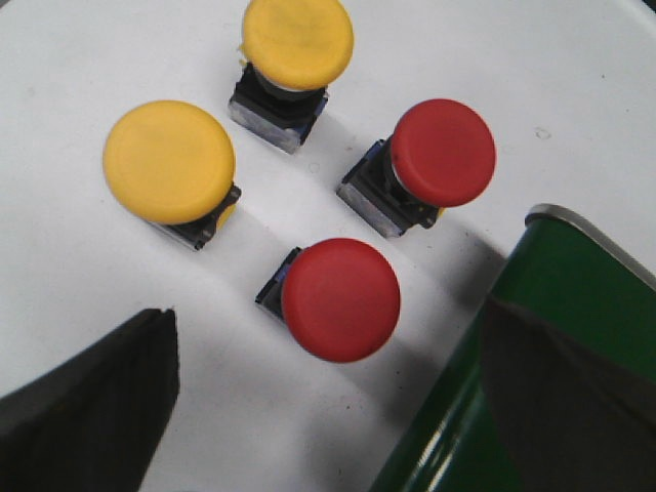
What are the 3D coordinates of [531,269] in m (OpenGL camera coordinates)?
(0.073, -0.017, -0.182)

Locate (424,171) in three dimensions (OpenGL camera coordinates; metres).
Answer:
(0.033, 0.018, -0.172)

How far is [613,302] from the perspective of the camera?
18.4 centimetres

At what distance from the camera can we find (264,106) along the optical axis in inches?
8.13

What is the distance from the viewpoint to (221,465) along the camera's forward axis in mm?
210

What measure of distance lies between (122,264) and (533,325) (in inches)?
6.79

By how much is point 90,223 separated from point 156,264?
32mm

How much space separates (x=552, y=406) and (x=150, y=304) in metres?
0.17

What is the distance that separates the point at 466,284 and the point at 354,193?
7.5 centimetres

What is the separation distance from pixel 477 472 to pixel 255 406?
0.315 feet

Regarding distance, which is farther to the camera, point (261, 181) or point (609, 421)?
point (261, 181)

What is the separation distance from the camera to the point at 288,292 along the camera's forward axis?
15.5 cm

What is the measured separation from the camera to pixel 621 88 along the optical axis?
0.29 metres

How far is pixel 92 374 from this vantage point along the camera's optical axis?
0.08 meters

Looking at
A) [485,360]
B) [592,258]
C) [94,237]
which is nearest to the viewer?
[485,360]

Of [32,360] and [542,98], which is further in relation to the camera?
[542,98]

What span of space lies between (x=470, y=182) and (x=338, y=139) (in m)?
0.09

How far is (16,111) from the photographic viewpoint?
8.51 inches

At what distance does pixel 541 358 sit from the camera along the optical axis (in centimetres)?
9.5

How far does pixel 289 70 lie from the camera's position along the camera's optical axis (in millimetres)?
167

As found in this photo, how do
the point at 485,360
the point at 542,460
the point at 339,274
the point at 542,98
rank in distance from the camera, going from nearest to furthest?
the point at 542,460, the point at 485,360, the point at 339,274, the point at 542,98

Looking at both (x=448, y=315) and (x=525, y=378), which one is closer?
(x=525, y=378)

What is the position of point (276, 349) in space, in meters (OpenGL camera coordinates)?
(-0.023, -0.056, -0.223)
